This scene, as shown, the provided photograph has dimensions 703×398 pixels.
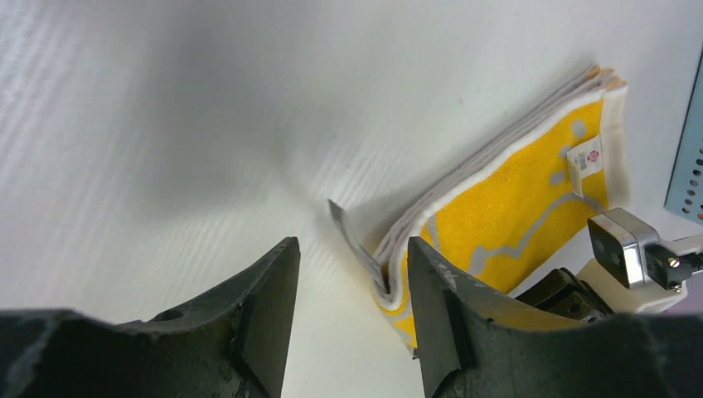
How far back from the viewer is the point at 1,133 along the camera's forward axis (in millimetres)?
114

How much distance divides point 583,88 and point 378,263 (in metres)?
0.189

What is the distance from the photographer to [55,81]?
11.5 cm

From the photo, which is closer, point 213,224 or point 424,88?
point 213,224

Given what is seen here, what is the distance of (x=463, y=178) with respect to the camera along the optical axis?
224mm

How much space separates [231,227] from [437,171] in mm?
124

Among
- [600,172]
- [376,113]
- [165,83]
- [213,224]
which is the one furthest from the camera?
[600,172]

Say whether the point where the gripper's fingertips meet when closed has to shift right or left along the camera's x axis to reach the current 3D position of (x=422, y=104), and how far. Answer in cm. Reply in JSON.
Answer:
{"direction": "right", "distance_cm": 3.7}

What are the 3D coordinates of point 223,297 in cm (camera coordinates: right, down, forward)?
(-3.2, 2.3, 8.6)

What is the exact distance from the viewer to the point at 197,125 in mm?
142

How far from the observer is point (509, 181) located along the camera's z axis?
0.788 ft

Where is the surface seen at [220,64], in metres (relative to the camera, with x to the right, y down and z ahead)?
(-0.052, -0.052, 0.137)

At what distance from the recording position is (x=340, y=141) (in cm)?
17.7

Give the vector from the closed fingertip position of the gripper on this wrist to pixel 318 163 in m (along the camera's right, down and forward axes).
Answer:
(-0.017, -0.036, 0.027)

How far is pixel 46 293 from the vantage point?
13.8 cm

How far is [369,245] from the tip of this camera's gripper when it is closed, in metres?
0.067

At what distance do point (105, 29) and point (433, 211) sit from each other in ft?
0.571

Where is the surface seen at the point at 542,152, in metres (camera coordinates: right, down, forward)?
(0.128, -0.033, 0.246)

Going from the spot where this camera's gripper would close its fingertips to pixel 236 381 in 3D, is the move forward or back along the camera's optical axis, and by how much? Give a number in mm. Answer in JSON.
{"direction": "back", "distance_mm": 77}

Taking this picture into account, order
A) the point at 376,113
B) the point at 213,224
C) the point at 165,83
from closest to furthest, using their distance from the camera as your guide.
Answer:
the point at 165,83
the point at 213,224
the point at 376,113

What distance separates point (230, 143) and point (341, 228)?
0.251ft

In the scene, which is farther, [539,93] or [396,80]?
[539,93]

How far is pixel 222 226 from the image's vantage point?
164 mm

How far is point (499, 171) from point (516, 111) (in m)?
0.042

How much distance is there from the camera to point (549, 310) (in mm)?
253

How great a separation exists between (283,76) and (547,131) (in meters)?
0.182

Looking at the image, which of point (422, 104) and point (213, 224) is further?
point (422, 104)
